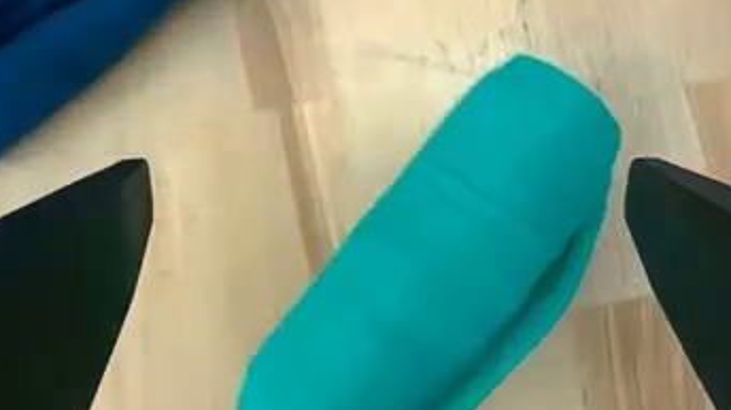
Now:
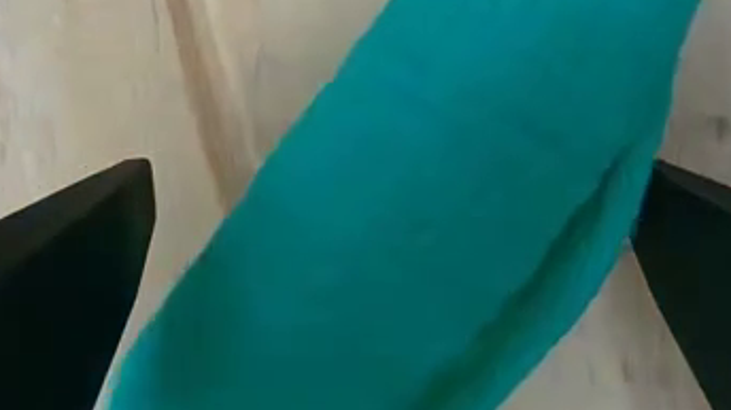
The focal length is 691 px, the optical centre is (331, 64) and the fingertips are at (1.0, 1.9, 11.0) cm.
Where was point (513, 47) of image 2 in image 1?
[508, 167]
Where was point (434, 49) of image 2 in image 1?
[460, 165]
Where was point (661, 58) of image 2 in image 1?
[600, 179]
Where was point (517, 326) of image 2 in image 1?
[510, 337]
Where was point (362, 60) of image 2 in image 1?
[414, 171]
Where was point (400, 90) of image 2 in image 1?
[439, 189]
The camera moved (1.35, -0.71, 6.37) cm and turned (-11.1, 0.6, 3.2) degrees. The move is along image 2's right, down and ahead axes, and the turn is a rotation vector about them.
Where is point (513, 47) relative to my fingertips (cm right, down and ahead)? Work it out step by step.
In image 1: (508, 167)
Lens distortion: small
Corrected for the turn = (508, 167) rotated by (11.1, -0.6, -3.2) degrees = (501, 23)
Shift in y = 23 − 47 = -24 px
Pixels from centre = 23 − 64 = -41 px
Depth = (focal length × move down − pixels from centre × move ahead) ÷ shift = (691 × (-0.71) − (-41) × 6.37) ÷ (-24) = (-490.61 − (-261.17)) ÷ (-24) = -229.44 ÷ (-24) = 9.6 cm
Right of the camera = (x − centre x) × depth ÷ focal length = (513 − 331) × 9.6 ÷ 691 = 2.5 cm
Down from the camera = (y − centre y) × depth ÷ focal length = (47 − 64) × 9.6 ÷ 691 = -0.2 cm
Offset = (right, down, depth) − fingertips = (2.5, -0.2, 9.6) − (1.0, 1.9, 11.0) = (1.5, -2.1, -1.4) cm
Between the fingers? no
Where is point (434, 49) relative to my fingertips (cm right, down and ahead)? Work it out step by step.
In image 1: (460, 165)
Lens distortion: small
Corrected for the turn = (460, 165) rotated by (11.1, -0.6, -3.2) degrees = (453, 23)
Shift in y = 23 − 49 = -26 px
Pixels from centre = 23 − 64 = -41 px
Depth = (focal length × move down − pixels from centre × move ahead) ÷ shift = (691 × (-0.71) − (-41) × 6.37) ÷ (-26) = (-490.61 − (-261.17)) ÷ (-26) = -229.44 ÷ (-26) = 8.8 cm
Right of the camera = (x − centre x) × depth ÷ focal length = (434 − 331) × 8.8 ÷ 691 = 1.3 cm
Down from the camera = (y − centre y) × depth ÷ focal length = (49 − 64) × 8.8 ÷ 691 = -0.2 cm
Offset = (right, down, depth) − fingertips = (1.3, -0.2, 8.8) − (1.0, 1.9, 11.0) = (0.3, -2.1, -2.2) cm
Between the fingers? no
